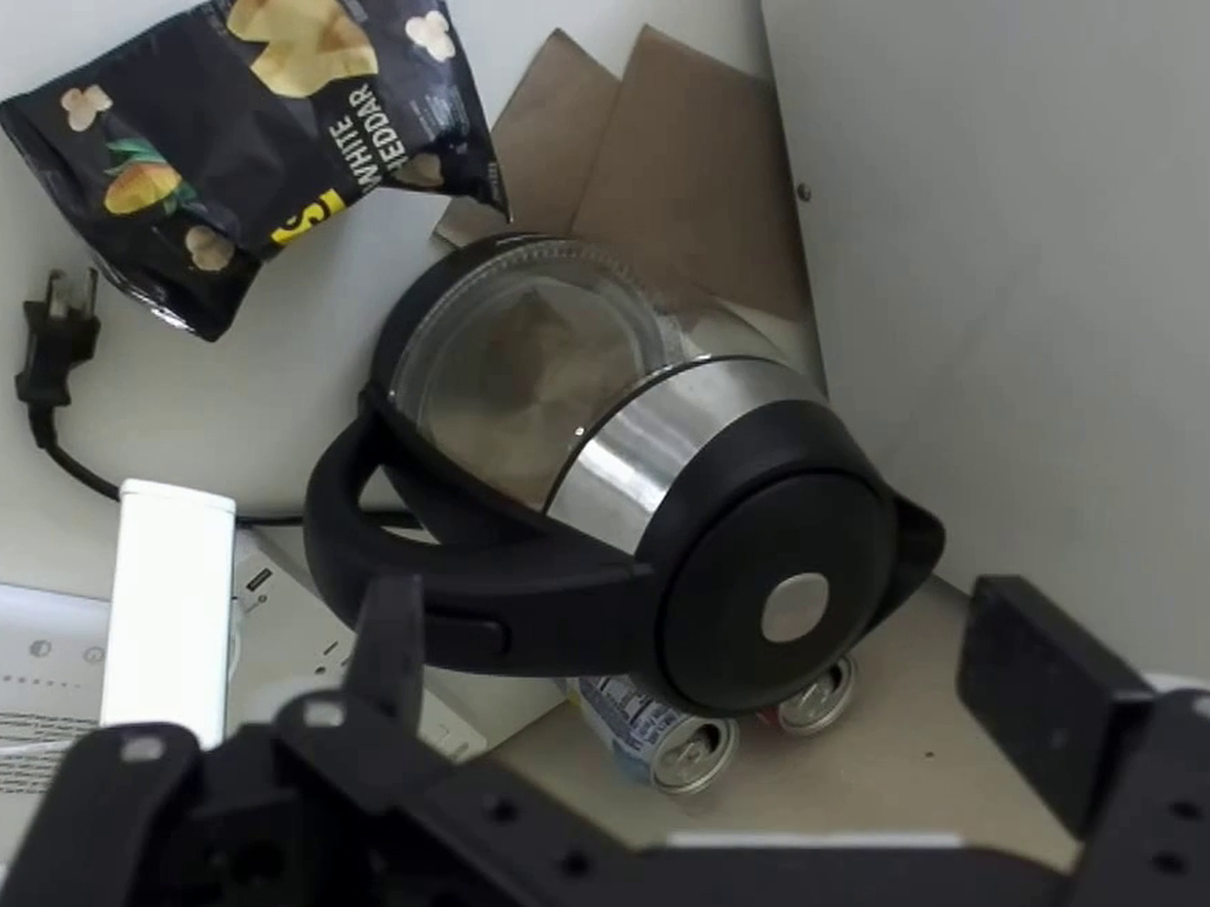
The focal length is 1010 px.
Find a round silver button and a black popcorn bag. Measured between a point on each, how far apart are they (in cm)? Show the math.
Round silver button: at (795, 608), depth ≈ 33.4 cm
Black popcorn bag: at (270, 153), depth ≈ 36.2 cm
Gap in the image plane ≈ 24.0 cm
Depth gap = 36.2 − 33.4 = 2.8 cm
Total distance = √(gap in the image plane² + depth gap²) = √(24.0² + 2.8²) = 24.2 cm
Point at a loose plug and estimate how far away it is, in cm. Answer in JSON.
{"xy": [57, 338], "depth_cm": 39.6}
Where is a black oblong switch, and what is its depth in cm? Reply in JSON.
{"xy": [467, 637], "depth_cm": 31.5}
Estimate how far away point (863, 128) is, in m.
0.449
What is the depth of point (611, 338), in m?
0.388
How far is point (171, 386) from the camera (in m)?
0.439
